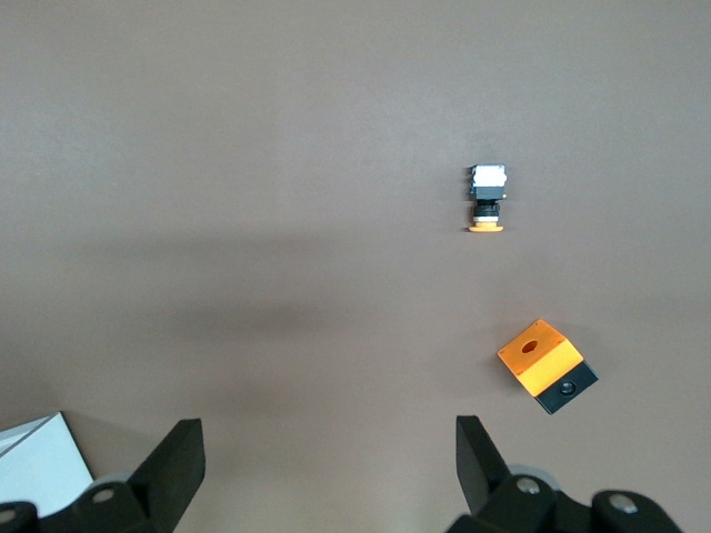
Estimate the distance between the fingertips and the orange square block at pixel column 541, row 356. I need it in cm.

Approximately 39.1 centimetres

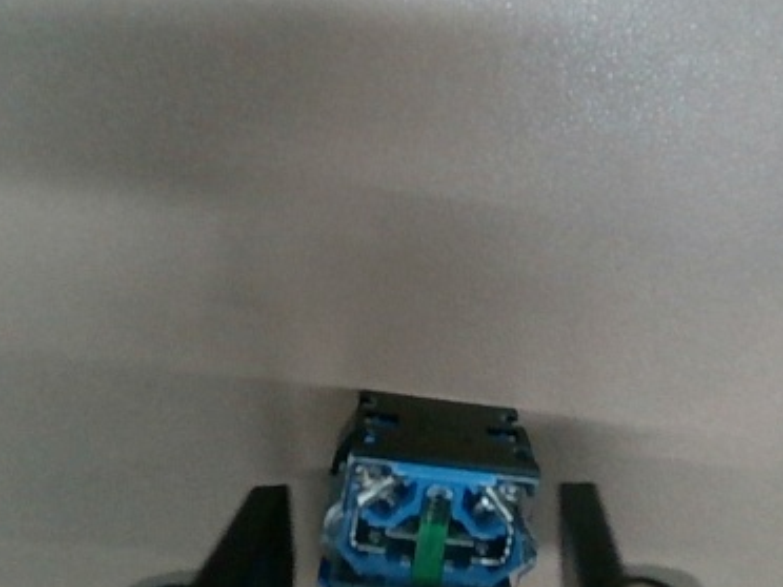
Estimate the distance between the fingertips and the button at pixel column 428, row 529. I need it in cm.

Approximately 3.0 centimetres

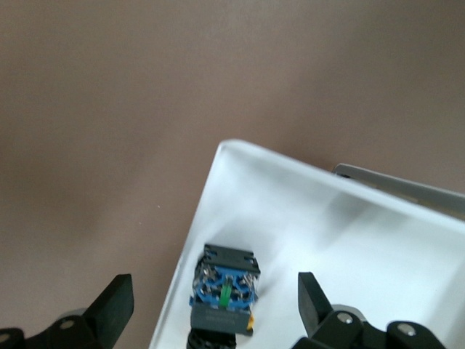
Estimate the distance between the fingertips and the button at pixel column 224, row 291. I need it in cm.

Approximately 1.0 centimetres

